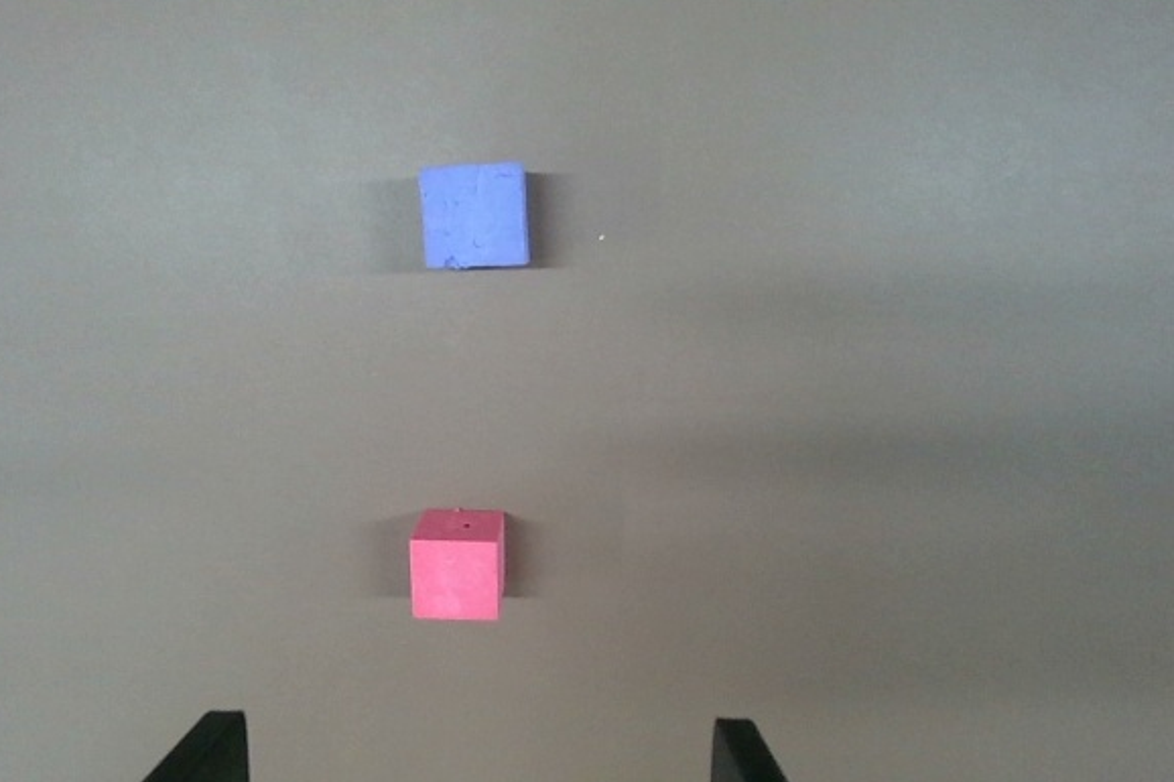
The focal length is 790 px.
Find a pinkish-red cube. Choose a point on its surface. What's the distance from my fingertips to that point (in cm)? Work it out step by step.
Where the fingertips would meet: at (481, 763), depth ≈ 16.4 cm
Pinkish-red cube: at (455, 567), depth ≈ 53.7 cm
Ahead = object depth − fingertip depth = 53.7 − 16.4 = 37.3 cm
Right of the fingertips ≈ -4.0 cm
Down from the fingertips ≈ 0.7 cm
Total distance = √(ahead² + right² + down²) = √(37.3² + (-4.0)² + 0.7²) = 37.5 cm
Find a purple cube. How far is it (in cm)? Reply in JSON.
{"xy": [478, 216], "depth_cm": 47.2}
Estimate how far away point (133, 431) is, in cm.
58.1
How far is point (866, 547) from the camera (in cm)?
58.2
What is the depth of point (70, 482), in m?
0.595
